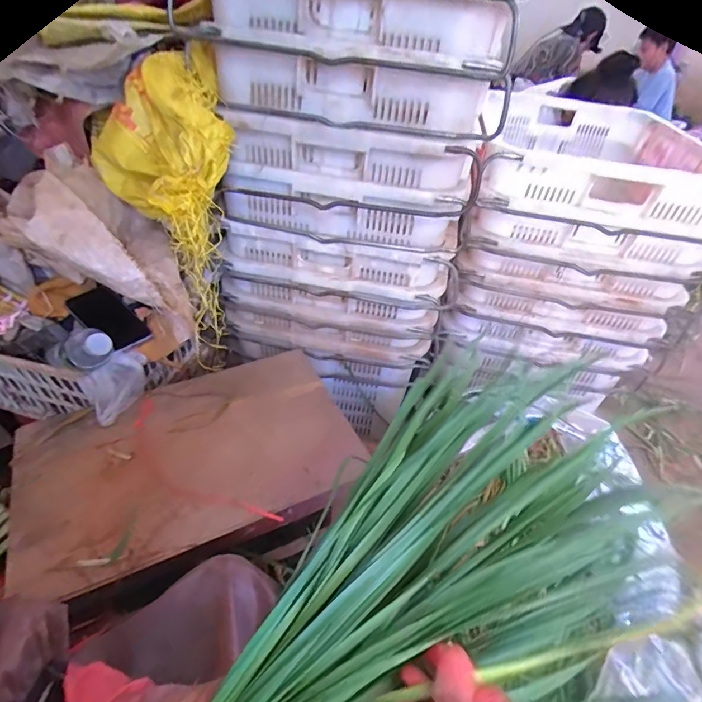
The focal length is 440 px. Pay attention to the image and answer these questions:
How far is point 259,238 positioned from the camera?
2.627 ft

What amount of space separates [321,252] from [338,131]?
7.94 inches

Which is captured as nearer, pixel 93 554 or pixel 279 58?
pixel 93 554

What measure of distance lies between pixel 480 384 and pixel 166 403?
2.234ft

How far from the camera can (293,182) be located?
0.72 meters

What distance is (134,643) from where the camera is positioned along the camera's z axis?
441mm

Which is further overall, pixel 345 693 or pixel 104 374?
pixel 104 374

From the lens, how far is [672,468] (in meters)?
1.16

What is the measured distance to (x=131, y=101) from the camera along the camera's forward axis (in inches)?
25.49

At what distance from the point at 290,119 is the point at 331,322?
14.53 inches

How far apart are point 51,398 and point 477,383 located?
87.0 cm

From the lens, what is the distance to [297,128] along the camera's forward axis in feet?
2.21

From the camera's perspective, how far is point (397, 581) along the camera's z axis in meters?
0.31

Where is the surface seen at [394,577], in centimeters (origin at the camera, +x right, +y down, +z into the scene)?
(3.2, 16.3, 31.5)

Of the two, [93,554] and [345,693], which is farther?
[93,554]

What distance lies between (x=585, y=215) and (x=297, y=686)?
0.81m

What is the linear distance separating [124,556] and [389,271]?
60.1cm

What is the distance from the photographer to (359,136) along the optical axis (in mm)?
675

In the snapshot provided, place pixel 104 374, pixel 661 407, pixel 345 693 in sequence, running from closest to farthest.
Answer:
pixel 345 693 → pixel 104 374 → pixel 661 407

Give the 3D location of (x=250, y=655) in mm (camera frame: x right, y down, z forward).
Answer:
(-72, 218, 312)

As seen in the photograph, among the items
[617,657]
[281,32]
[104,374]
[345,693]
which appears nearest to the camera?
[345,693]

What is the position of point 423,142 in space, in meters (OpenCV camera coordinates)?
(0.108, -0.312, 0.653)

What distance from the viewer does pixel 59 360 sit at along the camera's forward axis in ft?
2.35
